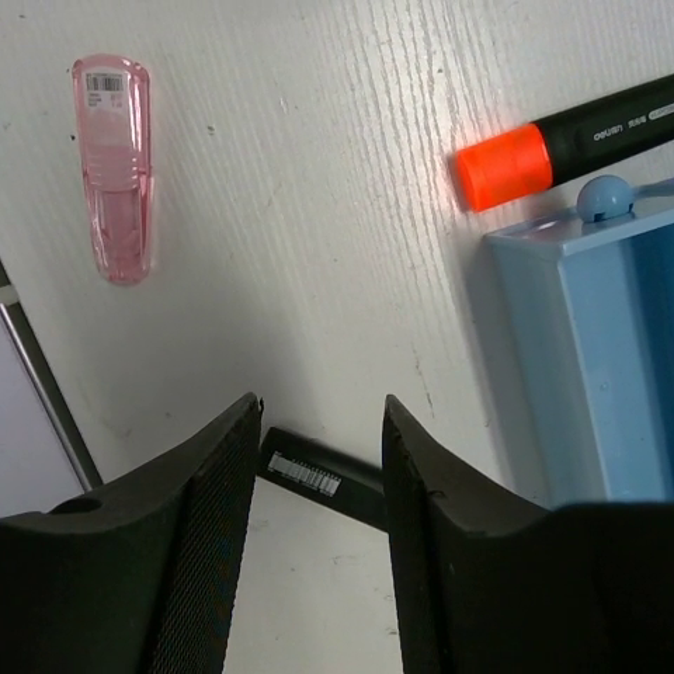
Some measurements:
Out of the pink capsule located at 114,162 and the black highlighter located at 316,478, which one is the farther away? The black highlighter is further.
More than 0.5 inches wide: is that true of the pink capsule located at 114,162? Yes.
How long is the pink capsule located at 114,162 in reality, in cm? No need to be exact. Looks like 9 centimetres.
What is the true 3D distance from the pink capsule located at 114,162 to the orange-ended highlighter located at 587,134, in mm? approx 186 millimetres
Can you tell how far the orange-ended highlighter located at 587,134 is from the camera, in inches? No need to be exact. I'd say 8 inches.
